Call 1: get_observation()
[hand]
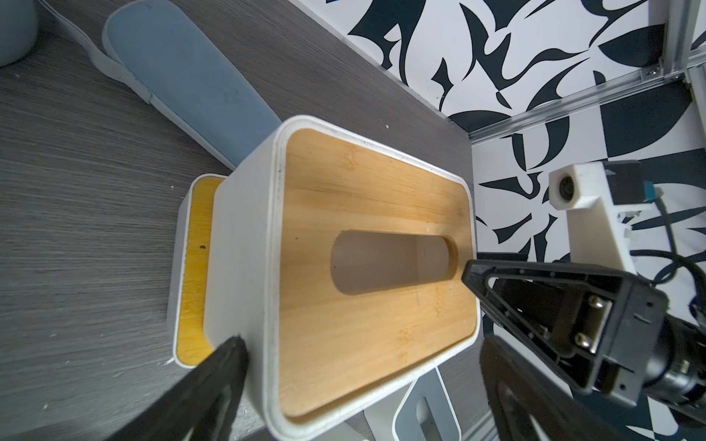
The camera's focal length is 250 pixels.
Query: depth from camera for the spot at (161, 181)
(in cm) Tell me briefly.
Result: Looks like 24.1cm.
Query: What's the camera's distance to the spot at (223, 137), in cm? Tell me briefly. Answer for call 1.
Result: It's about 24.9cm away.
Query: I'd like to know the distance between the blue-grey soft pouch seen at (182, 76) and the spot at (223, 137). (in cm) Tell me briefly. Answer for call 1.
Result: Roughly 5.8cm.
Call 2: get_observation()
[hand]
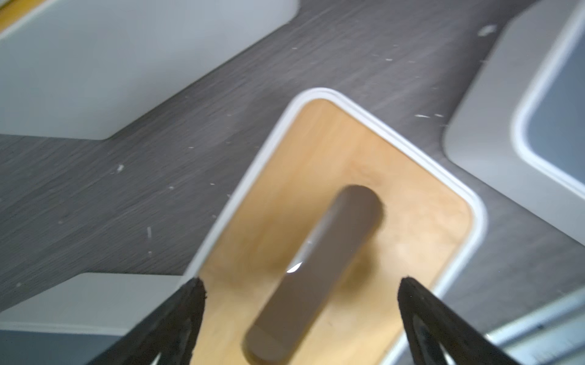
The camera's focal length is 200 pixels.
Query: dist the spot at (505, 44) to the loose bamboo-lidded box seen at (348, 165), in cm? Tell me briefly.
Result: Best guess: 15.6cm.
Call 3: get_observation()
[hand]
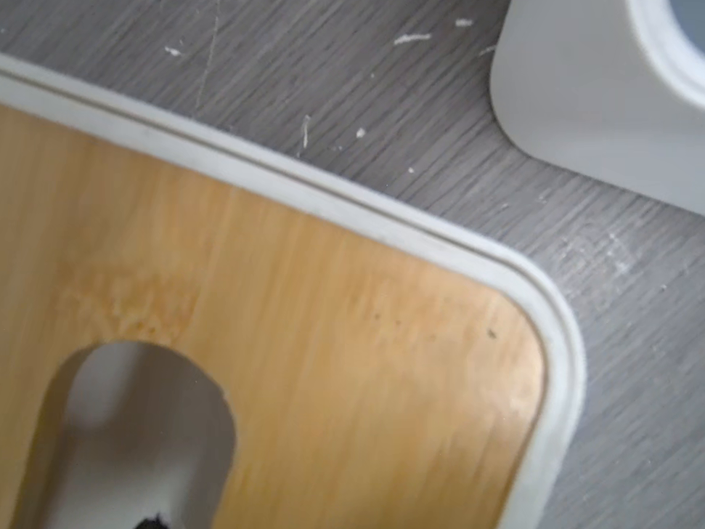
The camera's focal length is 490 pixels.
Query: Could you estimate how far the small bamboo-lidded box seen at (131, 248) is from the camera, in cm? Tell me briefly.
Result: That's 6.8cm.
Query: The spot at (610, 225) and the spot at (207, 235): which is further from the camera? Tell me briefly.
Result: The spot at (610, 225) is deeper.
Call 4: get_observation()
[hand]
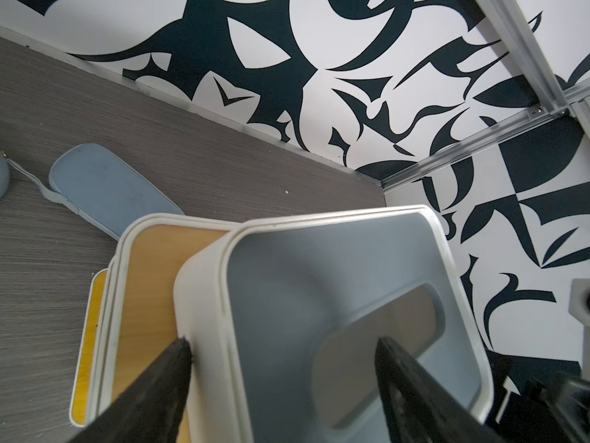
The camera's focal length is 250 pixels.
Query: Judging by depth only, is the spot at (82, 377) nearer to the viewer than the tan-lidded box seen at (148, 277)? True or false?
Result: False
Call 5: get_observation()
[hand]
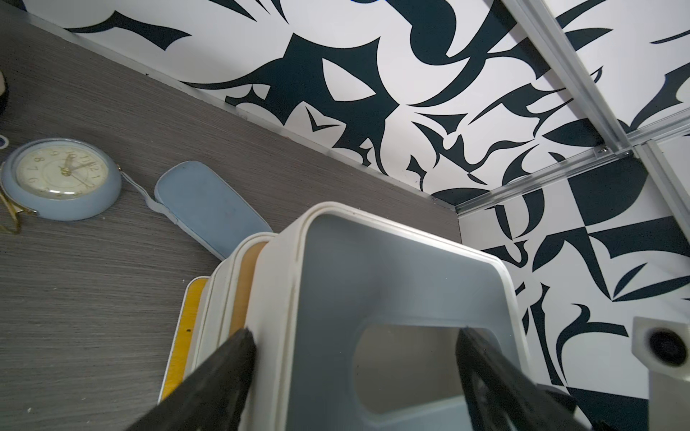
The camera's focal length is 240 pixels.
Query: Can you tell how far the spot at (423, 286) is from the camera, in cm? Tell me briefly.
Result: Approximately 13.3cm.
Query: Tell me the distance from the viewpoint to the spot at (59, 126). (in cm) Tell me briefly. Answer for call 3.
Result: It's roughly 6.6cm from the lens.
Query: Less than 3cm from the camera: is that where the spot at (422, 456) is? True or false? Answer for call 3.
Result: False
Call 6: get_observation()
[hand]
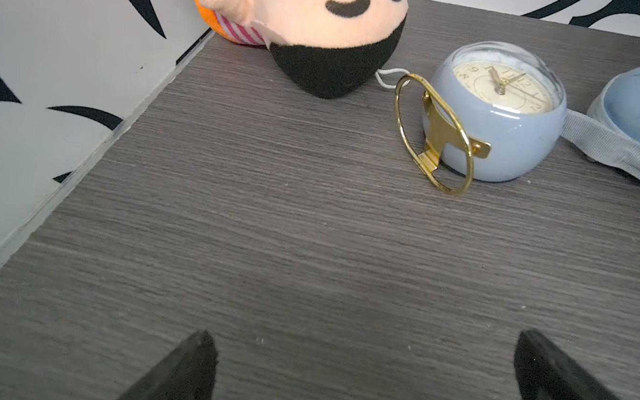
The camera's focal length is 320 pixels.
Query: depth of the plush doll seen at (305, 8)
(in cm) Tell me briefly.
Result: Depth: 19.8cm.
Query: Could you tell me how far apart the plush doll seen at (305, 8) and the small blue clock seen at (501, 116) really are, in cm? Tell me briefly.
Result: Approximately 13.6cm.
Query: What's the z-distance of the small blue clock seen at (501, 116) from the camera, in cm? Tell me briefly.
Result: Roughly 16.1cm from the viewpoint.
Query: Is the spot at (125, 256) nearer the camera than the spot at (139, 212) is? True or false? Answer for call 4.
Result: True
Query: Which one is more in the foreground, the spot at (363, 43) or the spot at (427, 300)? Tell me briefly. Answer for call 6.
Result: The spot at (427, 300) is nearer the lens.
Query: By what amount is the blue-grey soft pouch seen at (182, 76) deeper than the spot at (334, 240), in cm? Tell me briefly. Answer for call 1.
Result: I'd say 11.4cm.
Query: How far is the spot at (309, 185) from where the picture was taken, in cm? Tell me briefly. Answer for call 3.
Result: 7.0cm from the camera.
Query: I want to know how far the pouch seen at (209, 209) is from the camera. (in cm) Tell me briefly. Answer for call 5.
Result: Estimated at 34.8cm.
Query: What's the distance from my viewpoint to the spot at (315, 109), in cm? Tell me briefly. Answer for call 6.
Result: The depth is 24.8cm.
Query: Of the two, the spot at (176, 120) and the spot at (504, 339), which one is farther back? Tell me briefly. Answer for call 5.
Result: The spot at (176, 120) is further.
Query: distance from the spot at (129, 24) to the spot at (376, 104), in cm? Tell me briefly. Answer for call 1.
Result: About 36.2cm apart.
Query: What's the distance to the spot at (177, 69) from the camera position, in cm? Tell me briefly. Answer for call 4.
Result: The depth is 41.0cm.
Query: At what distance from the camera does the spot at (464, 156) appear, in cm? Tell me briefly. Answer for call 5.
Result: About 64.4cm.
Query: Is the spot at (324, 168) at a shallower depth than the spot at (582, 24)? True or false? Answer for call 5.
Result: False
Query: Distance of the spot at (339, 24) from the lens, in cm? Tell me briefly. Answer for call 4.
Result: It's 39.1cm away.
